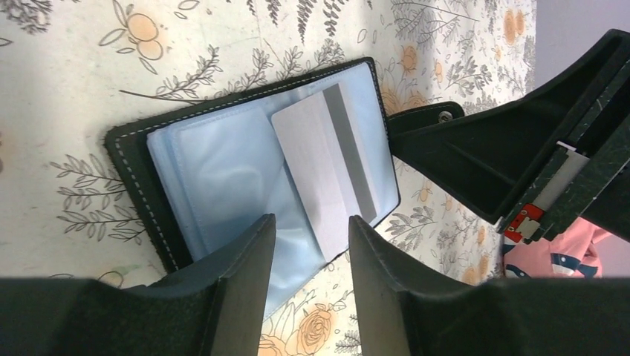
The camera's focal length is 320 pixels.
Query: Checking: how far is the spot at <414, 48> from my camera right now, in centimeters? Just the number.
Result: 24.1
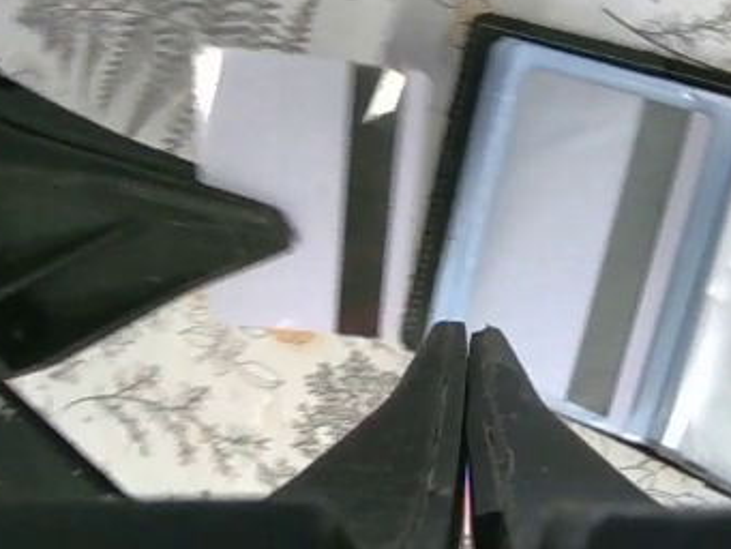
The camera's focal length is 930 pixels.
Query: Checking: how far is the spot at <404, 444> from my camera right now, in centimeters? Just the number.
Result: 9.5
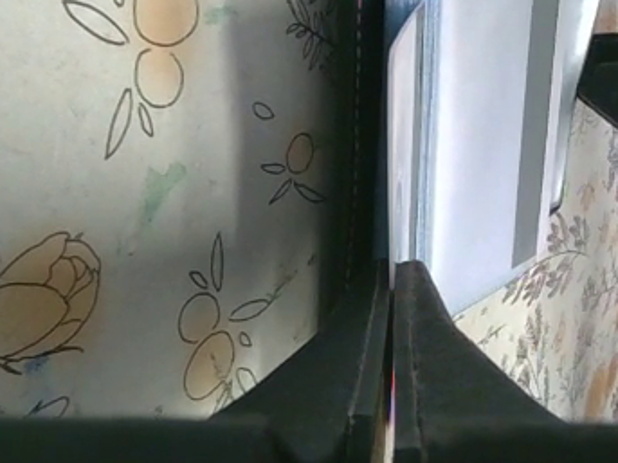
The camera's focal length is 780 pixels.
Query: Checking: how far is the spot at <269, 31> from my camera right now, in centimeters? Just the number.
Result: 13.4
